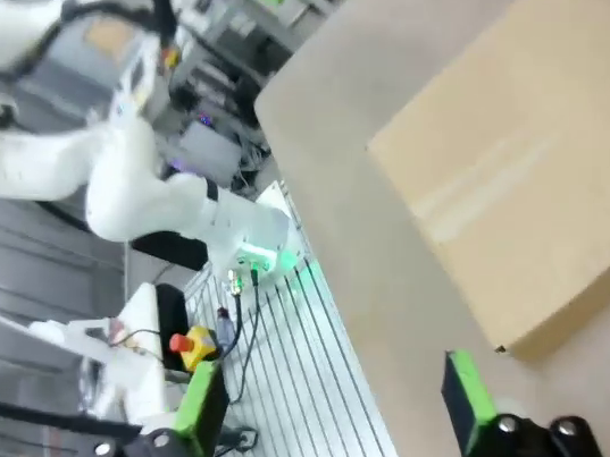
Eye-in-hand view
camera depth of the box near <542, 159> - 273mm.
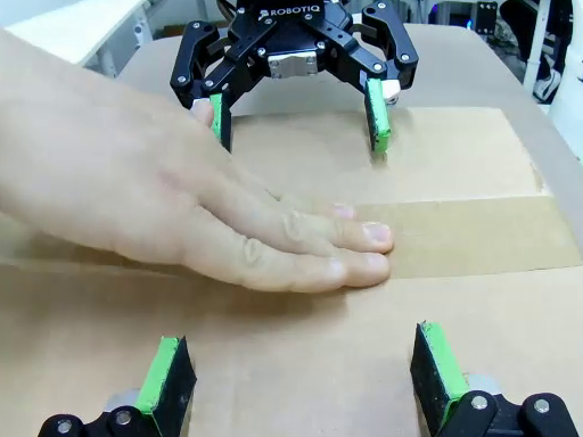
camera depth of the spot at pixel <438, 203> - 209mm.
